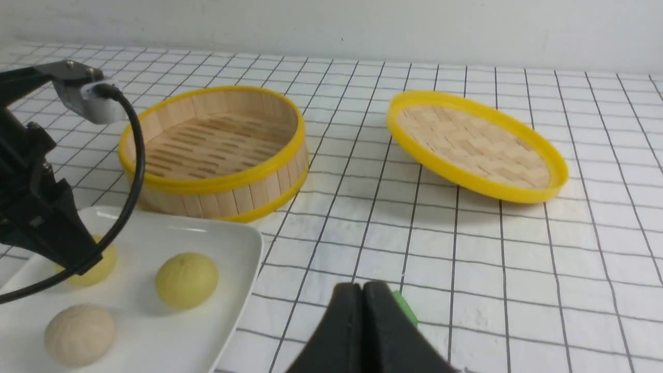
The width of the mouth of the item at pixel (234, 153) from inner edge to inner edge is 207mm.
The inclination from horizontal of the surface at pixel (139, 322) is 2°.
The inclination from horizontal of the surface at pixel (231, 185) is 85°.
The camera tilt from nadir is 52°.
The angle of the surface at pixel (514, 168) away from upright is 74°.
